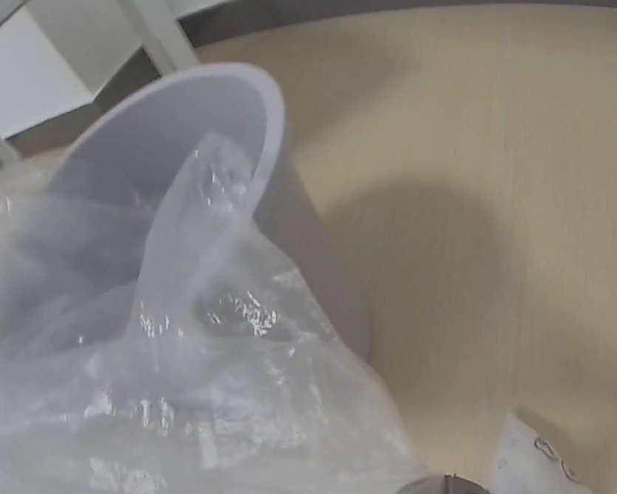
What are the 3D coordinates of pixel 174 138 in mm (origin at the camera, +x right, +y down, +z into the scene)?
(-108, -84, 305)

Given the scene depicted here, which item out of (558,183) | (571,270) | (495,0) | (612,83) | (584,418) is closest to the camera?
(584,418)

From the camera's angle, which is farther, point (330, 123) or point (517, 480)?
point (330, 123)

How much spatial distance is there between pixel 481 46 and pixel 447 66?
83 millimetres

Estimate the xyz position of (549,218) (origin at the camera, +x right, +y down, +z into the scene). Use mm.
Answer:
(248, -35, 344)

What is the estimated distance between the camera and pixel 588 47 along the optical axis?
0.469 metres

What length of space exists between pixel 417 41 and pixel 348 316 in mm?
554

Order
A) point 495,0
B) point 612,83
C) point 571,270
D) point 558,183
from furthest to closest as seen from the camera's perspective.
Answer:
point 495,0 > point 612,83 > point 558,183 > point 571,270

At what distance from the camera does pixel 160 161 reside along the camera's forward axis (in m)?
0.317

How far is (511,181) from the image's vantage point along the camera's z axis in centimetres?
38.8

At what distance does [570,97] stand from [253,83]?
0.448m

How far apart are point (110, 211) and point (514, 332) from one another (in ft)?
1.174

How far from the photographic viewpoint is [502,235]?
1.172 feet

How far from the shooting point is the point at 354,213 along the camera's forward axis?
452mm

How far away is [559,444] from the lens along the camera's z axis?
0.771ft

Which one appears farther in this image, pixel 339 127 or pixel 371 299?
pixel 339 127

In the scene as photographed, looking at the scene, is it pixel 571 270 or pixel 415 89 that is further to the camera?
pixel 415 89

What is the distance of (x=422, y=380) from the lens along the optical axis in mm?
316

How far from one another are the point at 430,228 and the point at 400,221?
0.117 feet

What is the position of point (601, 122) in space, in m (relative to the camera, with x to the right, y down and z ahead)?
(0.362, -0.174, 0.382)

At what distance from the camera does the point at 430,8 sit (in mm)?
681

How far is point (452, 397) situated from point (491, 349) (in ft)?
0.185

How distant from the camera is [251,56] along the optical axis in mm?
807
